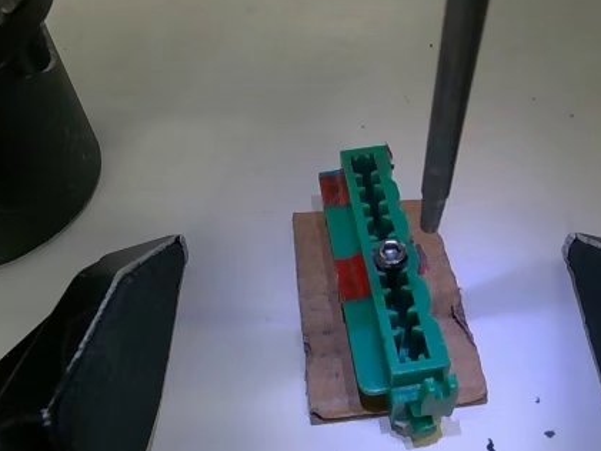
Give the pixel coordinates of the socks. can't see any socks
